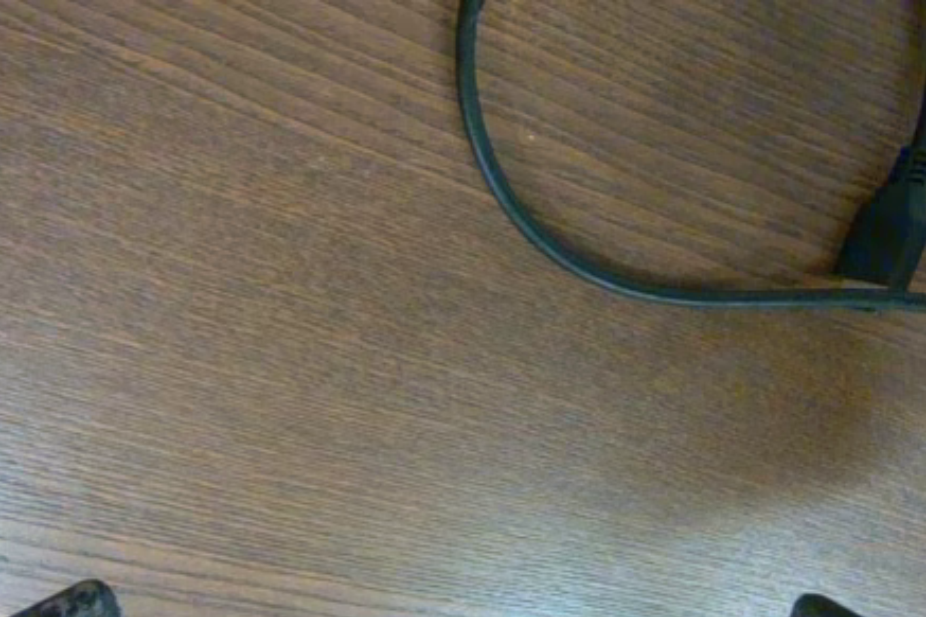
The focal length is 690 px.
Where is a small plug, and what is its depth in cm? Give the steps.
Pixel: (891, 230)
Endpoints: (870, 280), (923, 148)
Size in pixels = √((923 - 870)² + (280 - 148)²) = 142 px
Actual size ≈ 4.4 cm
Distance from the camera = focal length × actual size / size in pixels = 690 × 4.4 / 142 = 21.4 cm
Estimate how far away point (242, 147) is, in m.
0.20
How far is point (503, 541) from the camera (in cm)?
23.9
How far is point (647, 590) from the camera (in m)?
0.25
